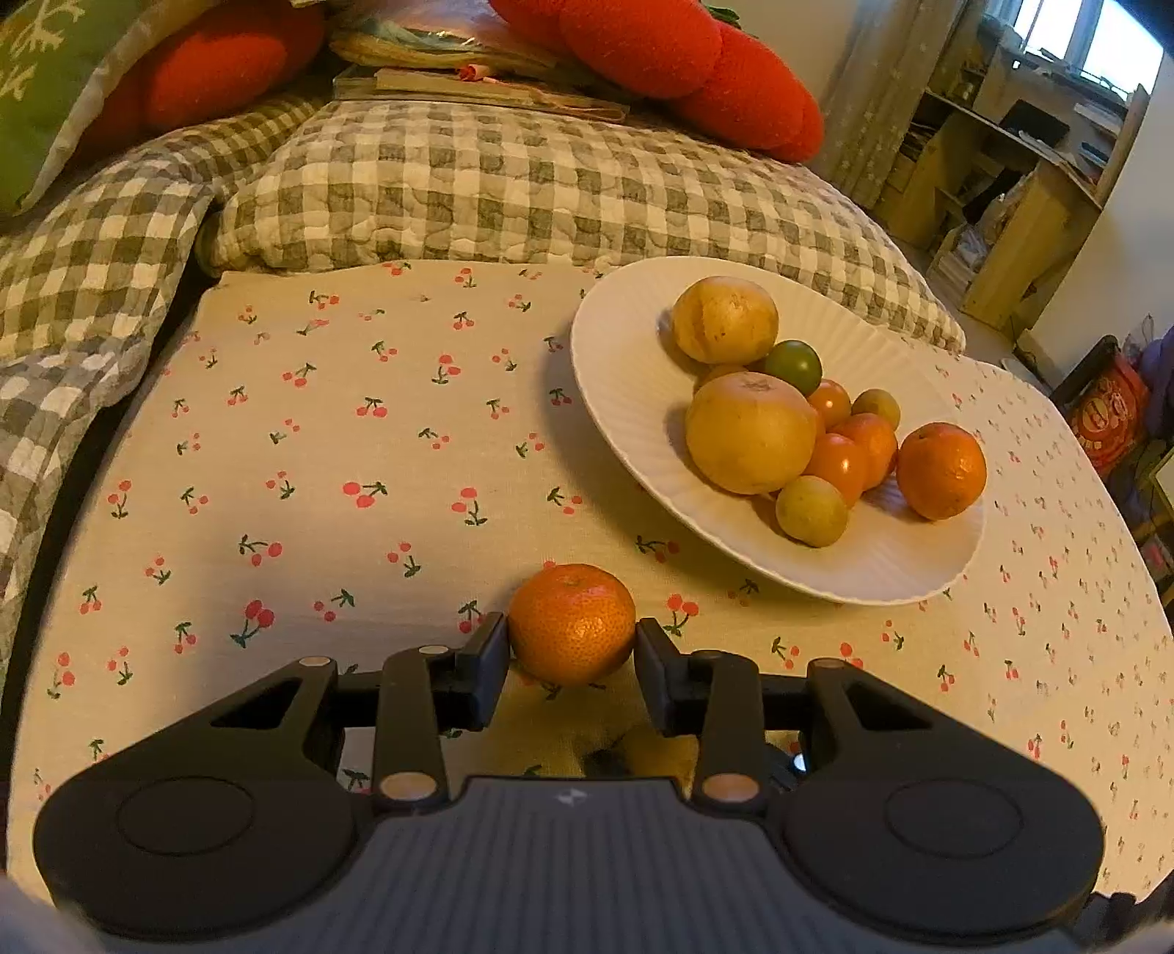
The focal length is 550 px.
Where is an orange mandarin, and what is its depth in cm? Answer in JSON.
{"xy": [570, 622], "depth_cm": 13.7}
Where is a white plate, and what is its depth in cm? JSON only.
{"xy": [631, 412], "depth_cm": 21.1}
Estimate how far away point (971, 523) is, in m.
0.20
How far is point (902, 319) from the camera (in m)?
0.38
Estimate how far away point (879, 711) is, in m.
0.08
